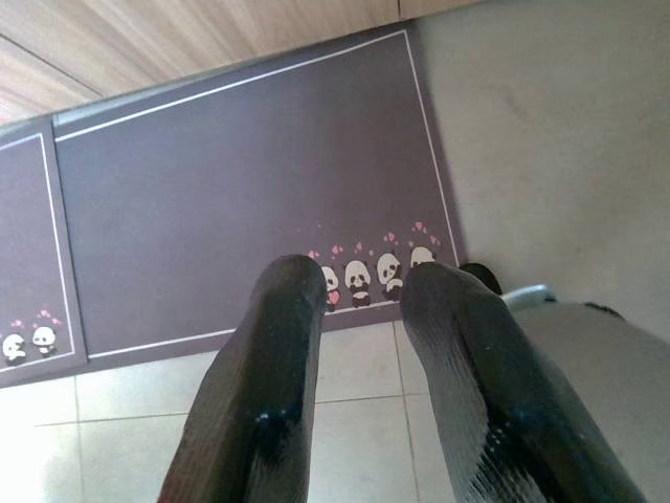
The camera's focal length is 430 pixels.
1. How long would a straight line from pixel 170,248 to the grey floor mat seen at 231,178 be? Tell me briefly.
Roughly 17.2 cm.
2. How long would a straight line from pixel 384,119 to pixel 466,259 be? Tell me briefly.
Roughly 26.0 cm.
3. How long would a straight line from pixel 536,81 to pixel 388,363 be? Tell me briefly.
Roughly 49.3 cm.
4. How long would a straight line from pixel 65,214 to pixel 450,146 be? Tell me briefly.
Roughly 73.1 cm.
